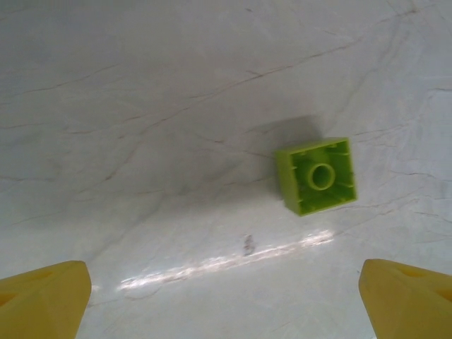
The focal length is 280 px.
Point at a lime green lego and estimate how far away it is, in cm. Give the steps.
Pixel: (316, 176)
Endpoints: (280, 185), (353, 168)
Size in the image = sqrt((353 - 280)^2 + (185 - 168)^2) = 75 px
Actual size ≈ 3.6 cm
Distance = focal length * actual size / size in the image = 280 * 3.6 / 75 = 13.4 cm
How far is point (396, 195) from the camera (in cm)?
16.6
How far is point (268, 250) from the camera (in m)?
0.156
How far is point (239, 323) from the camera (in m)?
0.158
